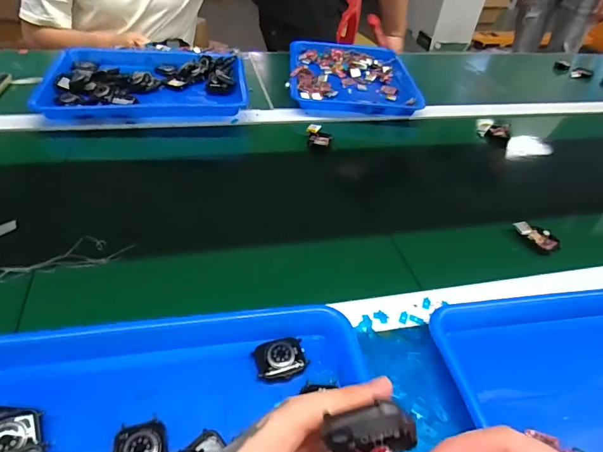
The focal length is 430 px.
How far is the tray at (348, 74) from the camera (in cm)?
88.7
